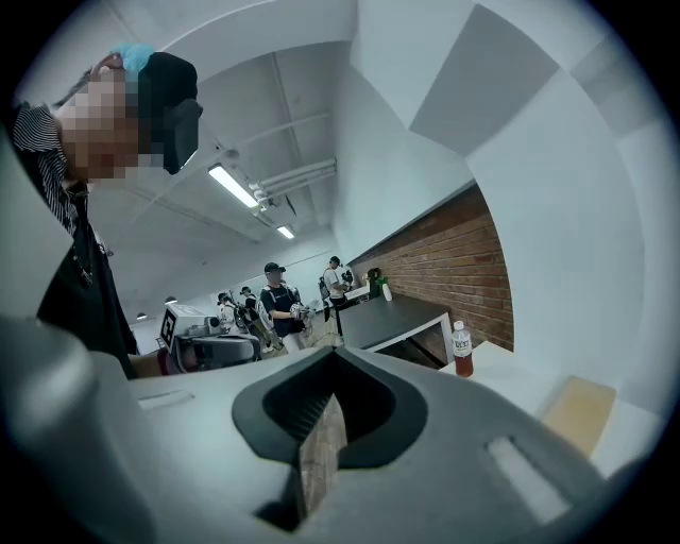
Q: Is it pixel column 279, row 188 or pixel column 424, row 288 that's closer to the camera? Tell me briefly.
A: Closer: pixel column 424, row 288
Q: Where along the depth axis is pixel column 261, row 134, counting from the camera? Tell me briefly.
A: Roughly 4.2ft from the viewpoint.
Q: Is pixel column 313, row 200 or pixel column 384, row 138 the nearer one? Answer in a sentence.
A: Pixel column 384, row 138 sits closer.
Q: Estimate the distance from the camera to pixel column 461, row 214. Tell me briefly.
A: Estimated at 2.0ft.
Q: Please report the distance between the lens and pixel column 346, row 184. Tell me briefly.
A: Estimated at 5.6ft.
